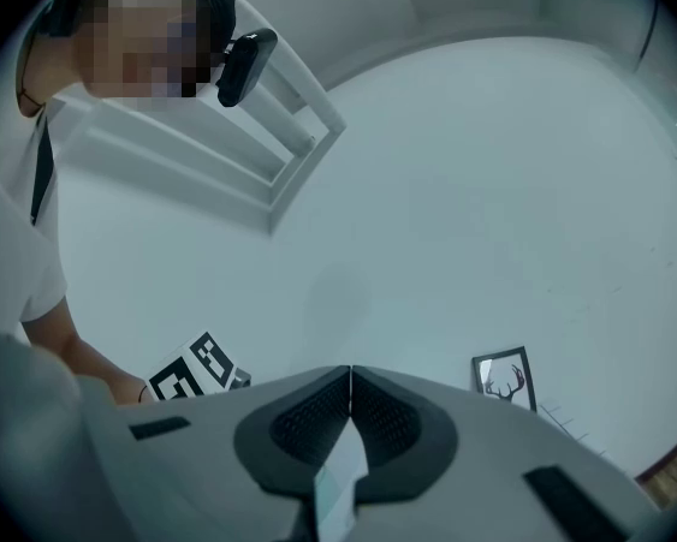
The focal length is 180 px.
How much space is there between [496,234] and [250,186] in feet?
3.411

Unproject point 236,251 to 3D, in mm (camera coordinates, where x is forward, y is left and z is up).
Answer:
(715, 430, 82)

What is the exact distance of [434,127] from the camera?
52.2 centimetres

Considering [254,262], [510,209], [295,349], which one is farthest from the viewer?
[254,262]

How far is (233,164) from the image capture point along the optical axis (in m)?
0.778

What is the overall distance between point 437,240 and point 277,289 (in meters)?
0.671

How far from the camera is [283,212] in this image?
869 mm

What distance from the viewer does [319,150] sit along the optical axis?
2.678 ft

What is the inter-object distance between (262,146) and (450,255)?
95.8cm

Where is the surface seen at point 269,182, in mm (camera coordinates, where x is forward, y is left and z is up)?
(967, 397, 512)

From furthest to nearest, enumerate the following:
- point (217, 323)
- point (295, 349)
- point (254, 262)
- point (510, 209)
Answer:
point (254, 262) → point (295, 349) → point (217, 323) → point (510, 209)

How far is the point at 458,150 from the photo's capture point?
0.468 metres

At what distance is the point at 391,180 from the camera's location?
1.925ft

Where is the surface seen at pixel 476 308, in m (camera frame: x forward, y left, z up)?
(0.395, -0.360, -0.096)

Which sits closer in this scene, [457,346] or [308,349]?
[457,346]

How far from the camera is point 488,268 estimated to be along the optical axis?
391 mm

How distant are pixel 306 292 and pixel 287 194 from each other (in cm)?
51.7

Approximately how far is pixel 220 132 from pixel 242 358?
0.980 m

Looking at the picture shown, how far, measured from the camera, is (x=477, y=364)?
35.8 cm

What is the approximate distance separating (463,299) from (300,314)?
57.5cm

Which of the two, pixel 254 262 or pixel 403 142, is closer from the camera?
pixel 403 142

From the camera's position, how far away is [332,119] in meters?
0.683

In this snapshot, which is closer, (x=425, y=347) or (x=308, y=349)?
(x=425, y=347)
